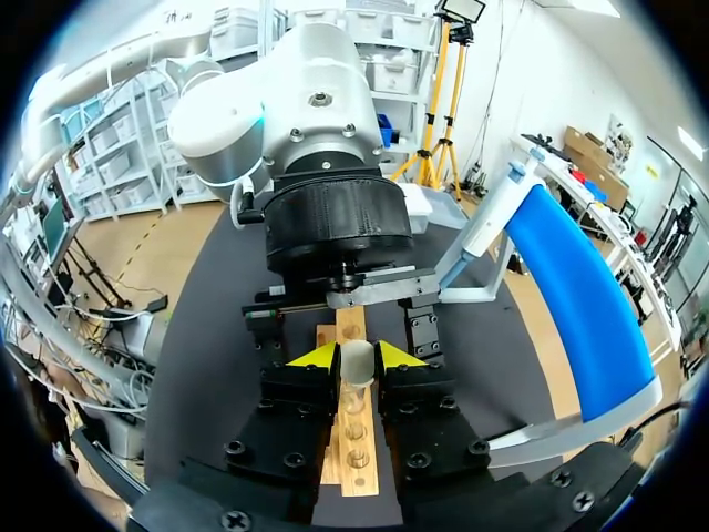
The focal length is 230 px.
the point at <455, 175> range from camera: 1.951m
farther from camera (the point at <448, 128> vs the point at <215, 415>): The point at <448, 128>
more distant of the point at <219, 293> / the point at <449, 175>: The point at <449, 175>
closest to lens, the point at <351, 249> or the point at <296, 308>: The point at <351, 249>
